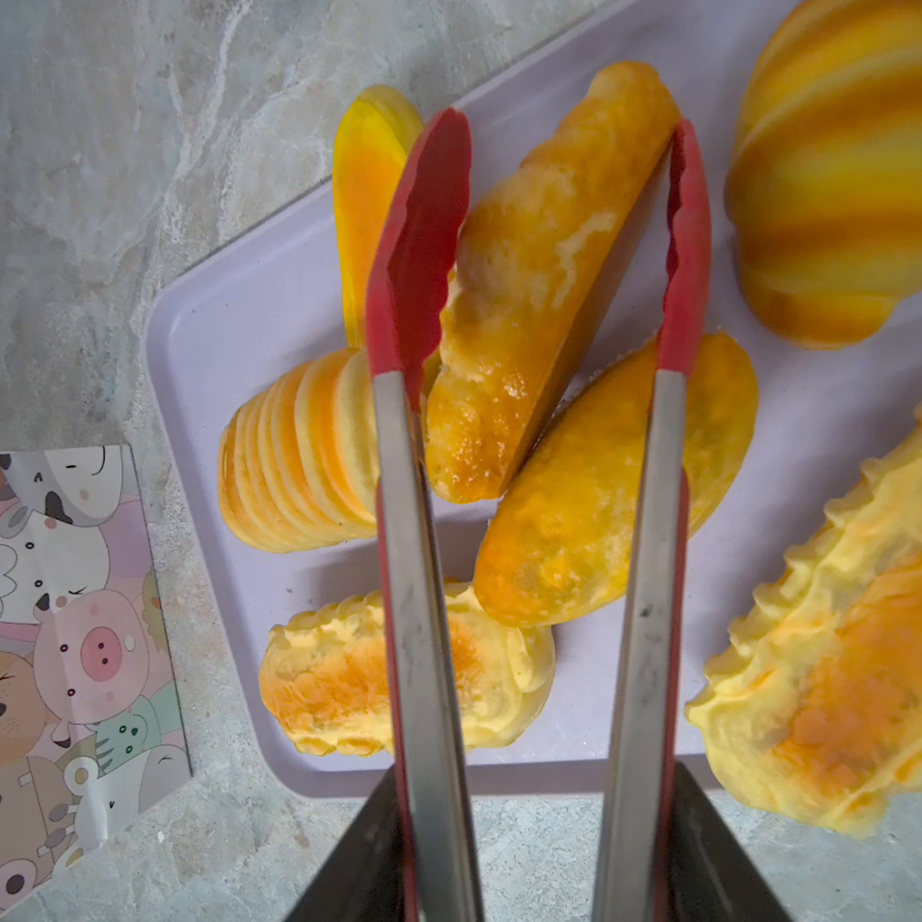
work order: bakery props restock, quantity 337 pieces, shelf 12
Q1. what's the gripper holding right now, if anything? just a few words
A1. nothing, the tongs are open

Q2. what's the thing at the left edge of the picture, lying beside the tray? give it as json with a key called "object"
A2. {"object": "sheet with cartoon animals on it"}

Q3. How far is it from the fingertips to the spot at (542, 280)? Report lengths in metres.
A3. Roughly 0.11 metres

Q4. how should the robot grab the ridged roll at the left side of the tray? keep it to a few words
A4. gently, without squashing it

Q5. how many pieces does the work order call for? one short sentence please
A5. the work order calls for 337 pieces.

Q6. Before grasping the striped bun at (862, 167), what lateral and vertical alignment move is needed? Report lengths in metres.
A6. Right by 0.09 metres and up by 0.10 metres

